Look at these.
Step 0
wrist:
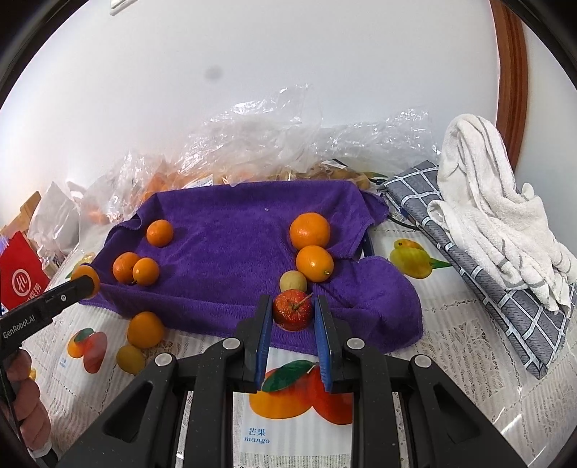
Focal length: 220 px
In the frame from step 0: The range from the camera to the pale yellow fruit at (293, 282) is 7.1in.
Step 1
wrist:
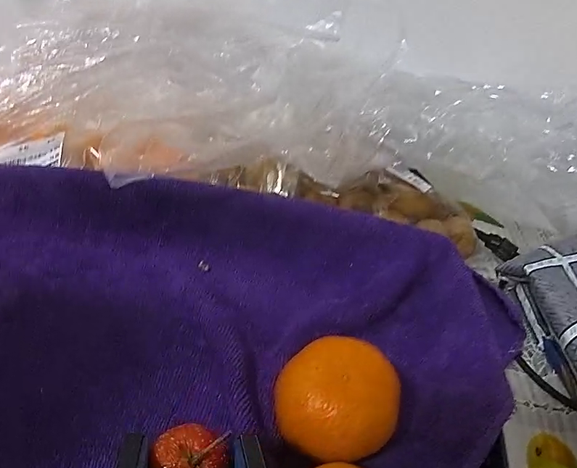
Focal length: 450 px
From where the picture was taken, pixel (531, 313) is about 8.6in away.
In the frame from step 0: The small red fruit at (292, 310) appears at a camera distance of 4.2in.
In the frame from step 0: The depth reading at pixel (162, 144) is 15.4in.
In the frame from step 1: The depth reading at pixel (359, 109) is 8.3in.
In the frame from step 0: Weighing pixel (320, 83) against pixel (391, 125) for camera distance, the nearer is pixel (391, 125).
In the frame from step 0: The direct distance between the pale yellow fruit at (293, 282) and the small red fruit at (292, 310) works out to 2.9in.
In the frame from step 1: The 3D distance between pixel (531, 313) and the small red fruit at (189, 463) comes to 7.9in.
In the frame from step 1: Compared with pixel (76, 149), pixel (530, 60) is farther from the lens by 1.6in.
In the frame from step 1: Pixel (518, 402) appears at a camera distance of 7.3in.
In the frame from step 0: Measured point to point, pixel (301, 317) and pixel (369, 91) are 15.2in apart.
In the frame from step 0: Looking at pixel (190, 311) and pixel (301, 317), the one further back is pixel (190, 311).
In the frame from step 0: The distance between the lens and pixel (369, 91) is 12.4in.
